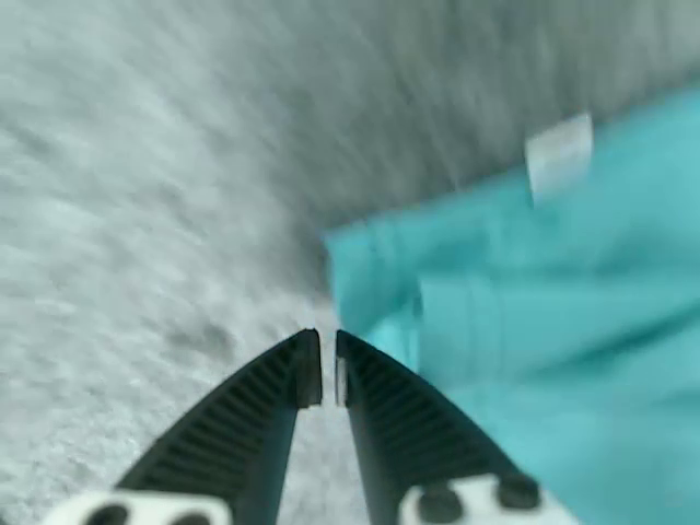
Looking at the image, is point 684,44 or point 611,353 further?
point 611,353

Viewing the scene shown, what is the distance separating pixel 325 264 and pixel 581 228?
0.067 metres

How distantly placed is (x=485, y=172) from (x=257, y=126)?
0.057 metres

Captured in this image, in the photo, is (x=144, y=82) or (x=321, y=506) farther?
(x=321, y=506)

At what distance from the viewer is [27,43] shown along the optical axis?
0.112m

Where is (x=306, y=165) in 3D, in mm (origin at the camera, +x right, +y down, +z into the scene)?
(-10, -25, 123)

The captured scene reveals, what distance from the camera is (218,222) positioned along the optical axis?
0.421ft

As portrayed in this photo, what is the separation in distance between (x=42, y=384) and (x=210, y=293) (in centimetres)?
6.0

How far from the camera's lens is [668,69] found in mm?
115

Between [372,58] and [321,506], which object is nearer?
[372,58]

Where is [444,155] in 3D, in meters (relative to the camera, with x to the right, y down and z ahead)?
(0.024, -0.027, 0.123)

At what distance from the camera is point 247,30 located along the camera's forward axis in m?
0.112

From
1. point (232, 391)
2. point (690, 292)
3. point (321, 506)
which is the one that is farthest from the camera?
point (321, 506)

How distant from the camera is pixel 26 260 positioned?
5.19 inches

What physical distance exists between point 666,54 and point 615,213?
3.8cm

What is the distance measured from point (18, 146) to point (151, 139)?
0.108 ft

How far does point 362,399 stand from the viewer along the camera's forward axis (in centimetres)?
10.5

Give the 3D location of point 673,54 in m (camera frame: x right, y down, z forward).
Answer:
(0.075, -0.049, 0.114)

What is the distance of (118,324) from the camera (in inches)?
5.47

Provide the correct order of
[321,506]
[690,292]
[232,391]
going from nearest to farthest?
[232,391], [690,292], [321,506]

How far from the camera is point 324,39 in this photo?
0.370 ft

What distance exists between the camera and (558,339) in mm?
130

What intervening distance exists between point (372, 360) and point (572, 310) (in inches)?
2.15
